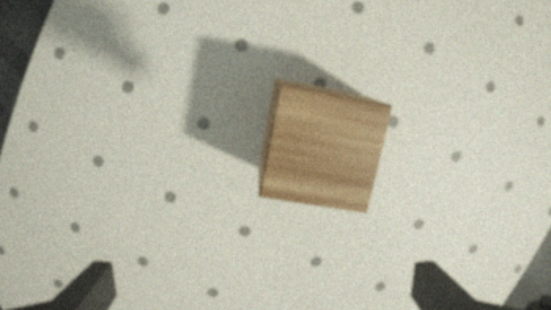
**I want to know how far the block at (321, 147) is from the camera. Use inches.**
About 7.1 inches.

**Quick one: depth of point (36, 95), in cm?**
It's 21.7 centimeters away.

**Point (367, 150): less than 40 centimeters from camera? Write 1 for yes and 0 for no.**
1

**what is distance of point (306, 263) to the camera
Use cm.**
24.7 centimeters, roughly.

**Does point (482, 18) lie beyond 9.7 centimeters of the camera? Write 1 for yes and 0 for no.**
1

